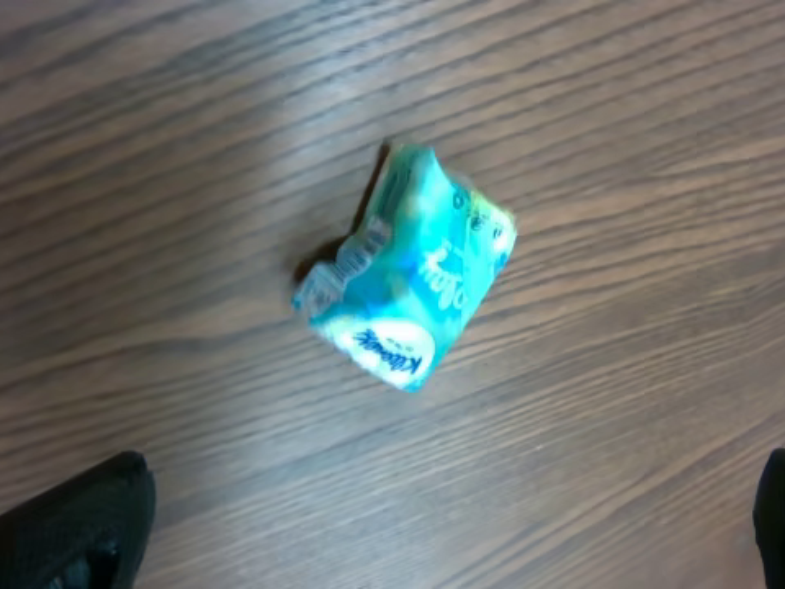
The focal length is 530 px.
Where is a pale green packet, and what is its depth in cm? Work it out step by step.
Pixel: (390, 300)
Edges: (350, 354), (464, 185)
Apparent size = sqrt((464 - 350)^2 + (354 - 185)^2) = 204 px
Physical size: about 6.6 cm
Depth = focal length * physical size / apparent size = 530 * 6.6 / 204 = 17.1 cm
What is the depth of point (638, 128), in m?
0.21
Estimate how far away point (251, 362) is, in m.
0.20
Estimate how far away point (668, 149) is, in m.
0.22
